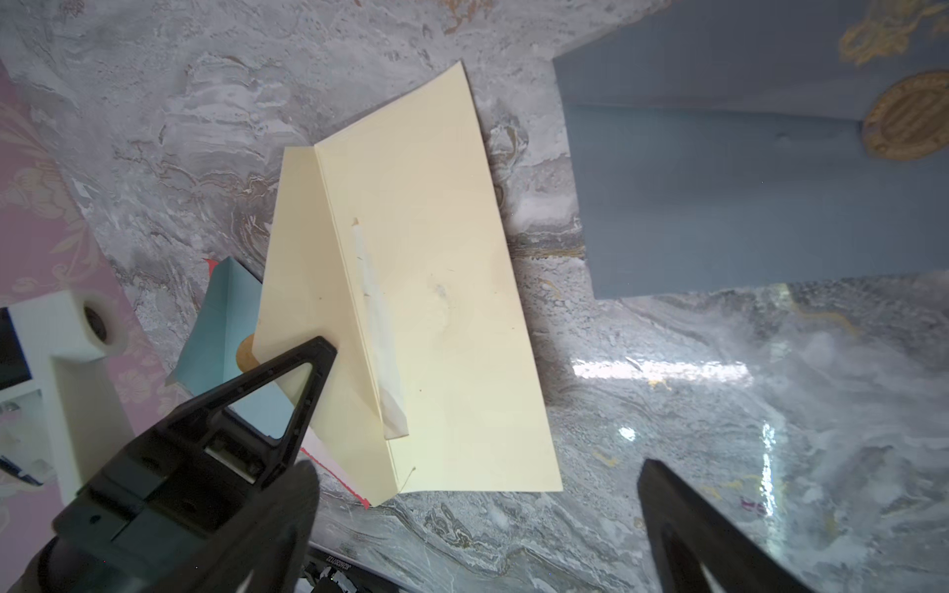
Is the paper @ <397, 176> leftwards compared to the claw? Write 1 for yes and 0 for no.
1
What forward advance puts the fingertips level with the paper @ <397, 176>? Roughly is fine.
Around 6 inches.
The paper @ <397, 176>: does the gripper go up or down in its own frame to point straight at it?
Up.
